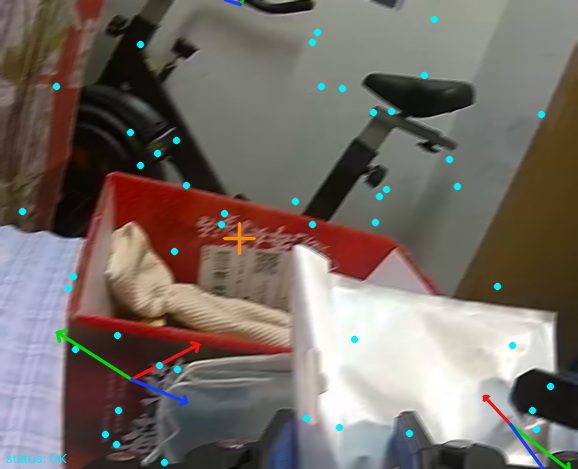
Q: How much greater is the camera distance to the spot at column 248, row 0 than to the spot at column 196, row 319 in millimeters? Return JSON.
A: {"result_mm": 807}
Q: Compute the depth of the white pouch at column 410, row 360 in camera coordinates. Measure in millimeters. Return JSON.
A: {"result_mm": 151}
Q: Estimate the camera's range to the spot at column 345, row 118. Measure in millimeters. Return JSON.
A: {"result_mm": 1387}
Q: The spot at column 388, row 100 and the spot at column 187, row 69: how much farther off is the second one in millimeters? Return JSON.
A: {"result_mm": 285}
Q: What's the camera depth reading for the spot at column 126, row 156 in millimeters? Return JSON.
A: {"result_mm": 1129}
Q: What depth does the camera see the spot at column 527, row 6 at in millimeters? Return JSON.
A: {"result_mm": 1090}
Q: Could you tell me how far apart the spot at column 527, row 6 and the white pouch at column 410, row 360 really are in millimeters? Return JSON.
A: {"result_mm": 1267}
